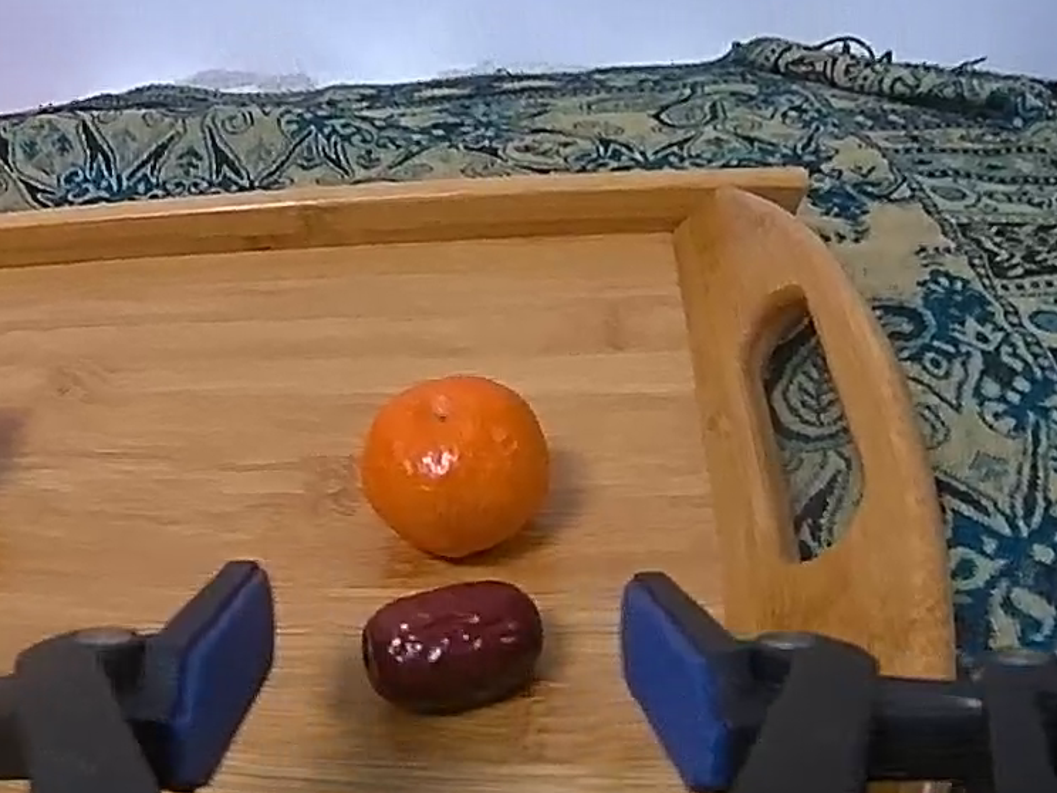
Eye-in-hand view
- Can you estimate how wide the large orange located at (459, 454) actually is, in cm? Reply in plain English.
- In reality, the large orange located at (459, 454) is 3.6 cm wide.
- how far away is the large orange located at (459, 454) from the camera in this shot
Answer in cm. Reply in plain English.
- The distance between the lens and the large orange located at (459, 454) is 20.0 cm.
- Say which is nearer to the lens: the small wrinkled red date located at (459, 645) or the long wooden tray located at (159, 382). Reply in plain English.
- Of the small wrinkled red date located at (459, 645) and the long wooden tray located at (159, 382), the shallower in depth is the small wrinkled red date.
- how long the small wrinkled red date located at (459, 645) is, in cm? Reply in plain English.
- The estimate for the length of the small wrinkled red date located at (459, 645) is 3.1 cm.
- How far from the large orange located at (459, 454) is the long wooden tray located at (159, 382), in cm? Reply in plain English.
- The Euclidean distance from the long wooden tray located at (159, 382) to the large orange located at (459, 454) measures 11.3 cm.
